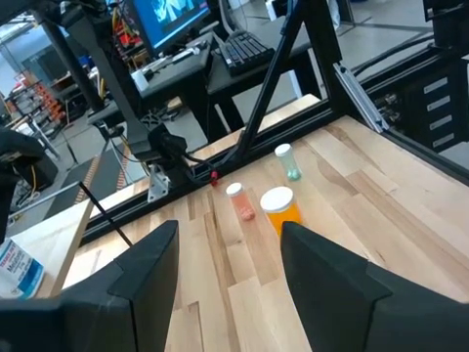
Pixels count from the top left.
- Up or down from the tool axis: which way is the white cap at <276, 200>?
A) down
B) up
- A
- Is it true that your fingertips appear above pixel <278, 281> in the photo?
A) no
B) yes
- B
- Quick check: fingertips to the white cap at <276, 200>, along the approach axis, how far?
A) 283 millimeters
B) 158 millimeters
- A
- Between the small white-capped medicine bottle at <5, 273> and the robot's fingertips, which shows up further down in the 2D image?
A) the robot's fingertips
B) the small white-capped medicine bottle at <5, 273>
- B
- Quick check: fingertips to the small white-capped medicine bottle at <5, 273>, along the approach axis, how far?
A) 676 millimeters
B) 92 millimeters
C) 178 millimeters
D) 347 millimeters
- C
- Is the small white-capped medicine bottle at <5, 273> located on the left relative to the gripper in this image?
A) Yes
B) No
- A
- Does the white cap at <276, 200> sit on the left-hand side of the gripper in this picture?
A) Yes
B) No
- B
